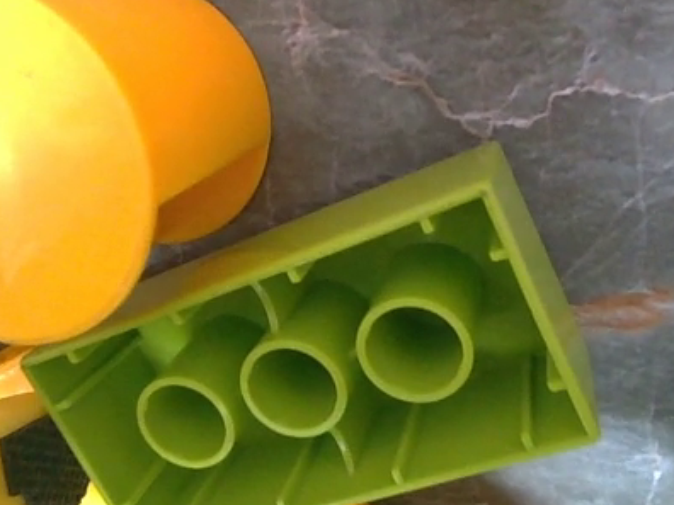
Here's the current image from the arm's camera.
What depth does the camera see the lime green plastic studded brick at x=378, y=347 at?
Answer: 0.078 m
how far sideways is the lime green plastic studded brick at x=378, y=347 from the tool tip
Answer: 0.004 m to the left
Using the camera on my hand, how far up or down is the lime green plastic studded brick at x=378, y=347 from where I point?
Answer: 0.020 m up
